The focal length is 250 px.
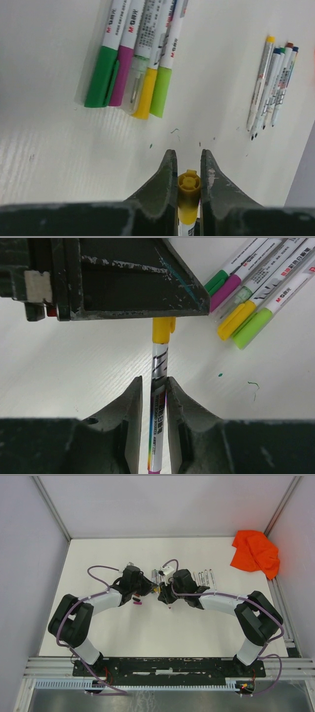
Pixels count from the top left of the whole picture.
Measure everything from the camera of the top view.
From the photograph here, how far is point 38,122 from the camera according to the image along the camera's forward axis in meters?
0.163

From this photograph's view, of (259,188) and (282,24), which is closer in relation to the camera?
(282,24)

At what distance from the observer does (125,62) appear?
176mm

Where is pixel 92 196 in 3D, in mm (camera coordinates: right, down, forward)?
(-50, 61, 206)

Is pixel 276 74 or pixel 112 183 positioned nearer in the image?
pixel 112 183

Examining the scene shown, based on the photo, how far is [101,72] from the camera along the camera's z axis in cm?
17.0

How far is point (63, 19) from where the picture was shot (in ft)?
0.507

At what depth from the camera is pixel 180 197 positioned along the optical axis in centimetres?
8.0

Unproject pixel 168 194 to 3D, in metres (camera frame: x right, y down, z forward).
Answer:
(0.004, 0.025, 0.083)

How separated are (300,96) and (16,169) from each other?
479 mm

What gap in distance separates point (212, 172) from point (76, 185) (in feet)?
0.410

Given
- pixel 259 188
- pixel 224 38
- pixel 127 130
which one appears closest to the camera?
pixel 127 130

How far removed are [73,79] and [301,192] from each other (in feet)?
2.353

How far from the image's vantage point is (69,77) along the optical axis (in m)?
0.167

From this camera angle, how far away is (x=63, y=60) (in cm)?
16.1

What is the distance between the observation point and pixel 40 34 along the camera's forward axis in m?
0.150

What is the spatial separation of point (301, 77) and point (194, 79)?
30.1 cm
